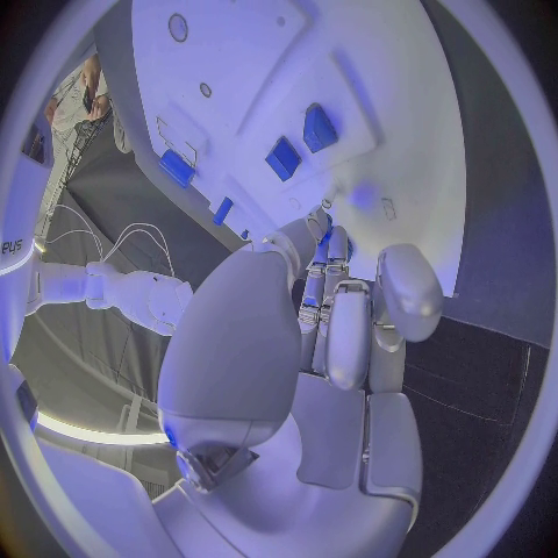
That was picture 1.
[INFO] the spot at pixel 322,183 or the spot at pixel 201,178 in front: the spot at pixel 322,183
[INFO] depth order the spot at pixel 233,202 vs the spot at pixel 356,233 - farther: the spot at pixel 233,202
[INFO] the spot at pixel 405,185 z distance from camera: 82 mm
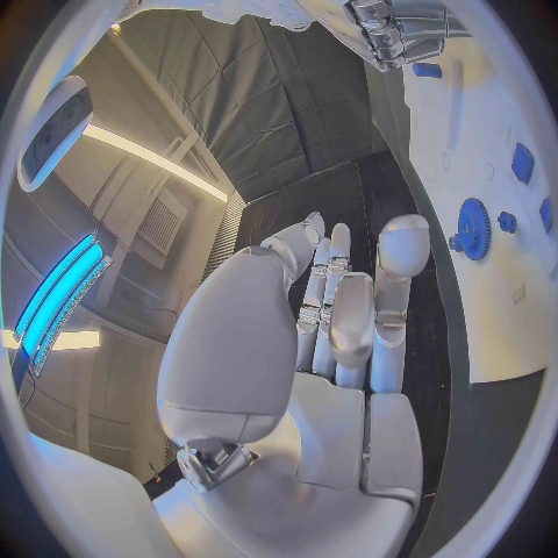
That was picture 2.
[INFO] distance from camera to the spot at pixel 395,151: 339 mm
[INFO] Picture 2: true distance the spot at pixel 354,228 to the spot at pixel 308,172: 605 mm
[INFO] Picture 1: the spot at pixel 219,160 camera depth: 171 mm
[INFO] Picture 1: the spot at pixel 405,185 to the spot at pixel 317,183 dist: 73 mm
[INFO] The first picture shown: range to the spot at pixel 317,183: 128 mm
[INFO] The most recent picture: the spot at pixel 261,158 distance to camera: 1093 mm
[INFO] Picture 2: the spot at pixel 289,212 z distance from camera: 1119 mm
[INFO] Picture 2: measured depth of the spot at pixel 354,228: 796 mm
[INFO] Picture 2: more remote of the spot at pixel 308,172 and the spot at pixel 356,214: the spot at pixel 308,172
